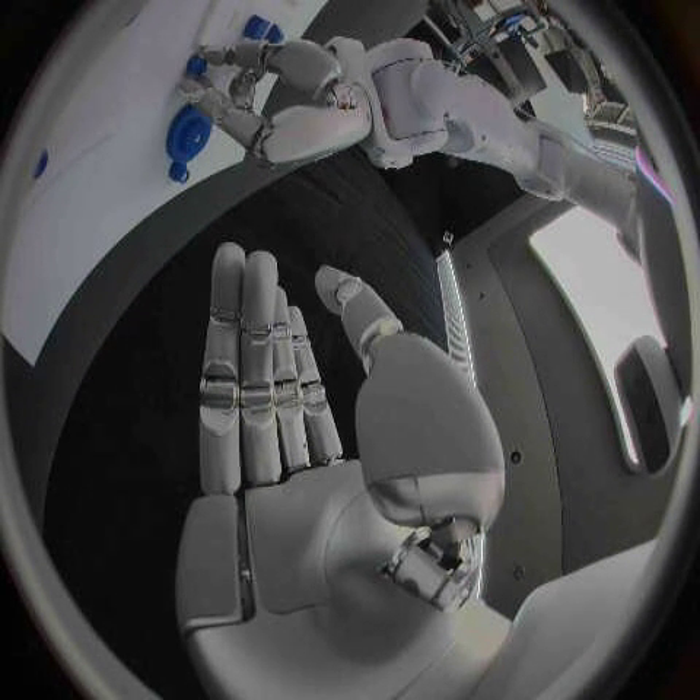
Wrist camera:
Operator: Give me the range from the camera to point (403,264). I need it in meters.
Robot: 1.774
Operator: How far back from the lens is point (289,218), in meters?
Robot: 0.947
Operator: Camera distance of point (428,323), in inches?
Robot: 70.0
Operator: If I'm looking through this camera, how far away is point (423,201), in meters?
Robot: 2.464
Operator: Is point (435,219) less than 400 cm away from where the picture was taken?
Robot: yes
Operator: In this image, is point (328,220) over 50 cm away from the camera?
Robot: yes
